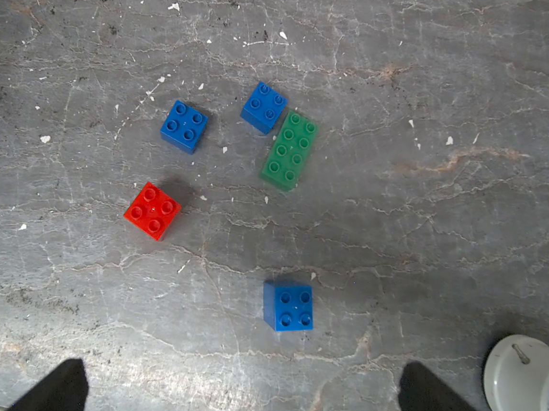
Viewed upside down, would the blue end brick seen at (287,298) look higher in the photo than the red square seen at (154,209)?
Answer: yes
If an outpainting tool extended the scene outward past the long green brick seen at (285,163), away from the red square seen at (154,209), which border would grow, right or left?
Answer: right
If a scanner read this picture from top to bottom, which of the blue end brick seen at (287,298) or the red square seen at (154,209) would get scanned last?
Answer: the blue end brick
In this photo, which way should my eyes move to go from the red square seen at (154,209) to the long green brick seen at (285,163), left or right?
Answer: right
